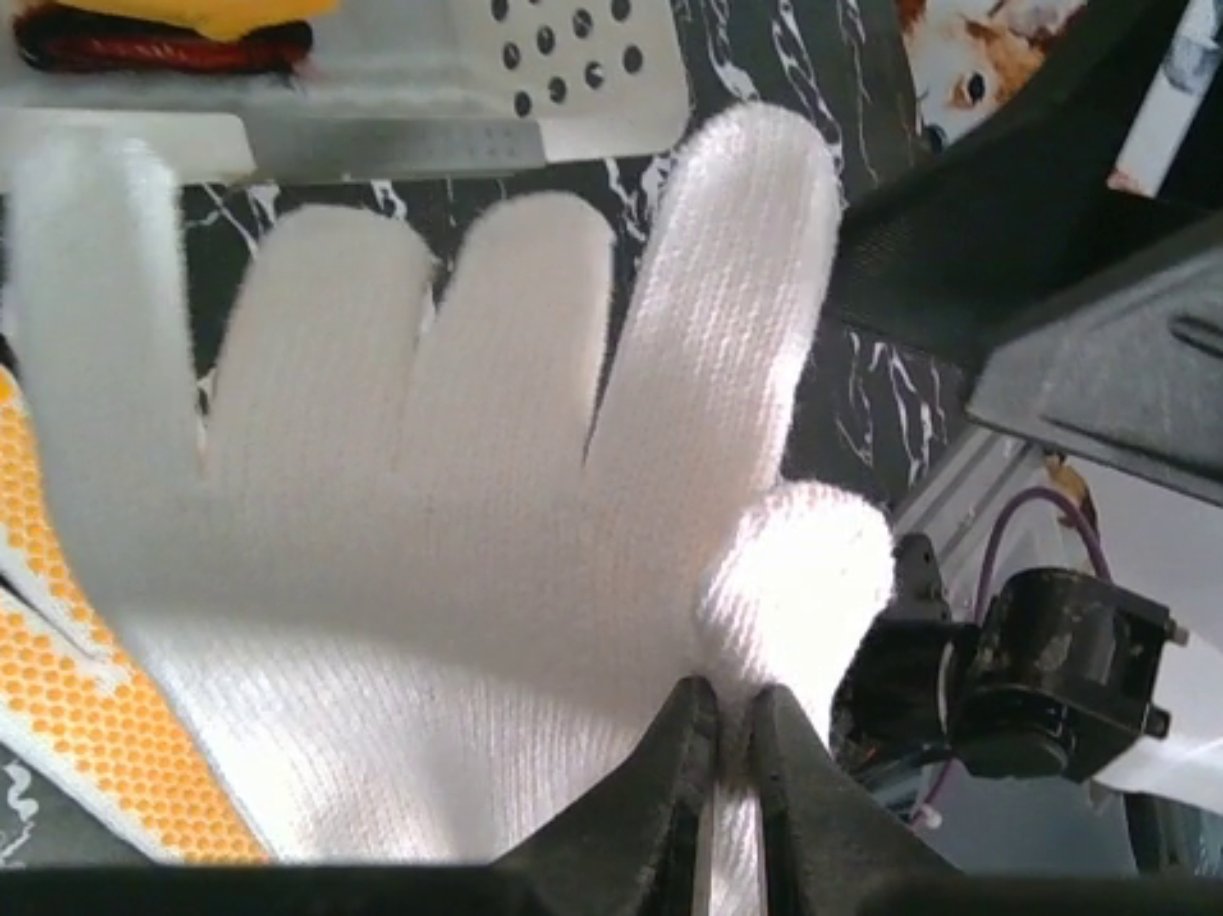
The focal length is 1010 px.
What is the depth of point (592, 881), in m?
0.076
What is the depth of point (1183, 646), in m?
0.431
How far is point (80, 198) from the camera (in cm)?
14.3
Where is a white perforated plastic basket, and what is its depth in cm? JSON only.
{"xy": [456, 62], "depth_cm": 32.6}
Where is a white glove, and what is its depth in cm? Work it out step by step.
Pixel: (415, 612)
Opposite edges: (51, 509), (777, 476)
Size in the image = sqrt((777 - 51)^2 + (509 - 476)^2) = 727 px
Real size ≈ 10.9 cm
Depth = focal length * real size / size in the image = 1010 * 10.9 / 727 = 15.1 cm
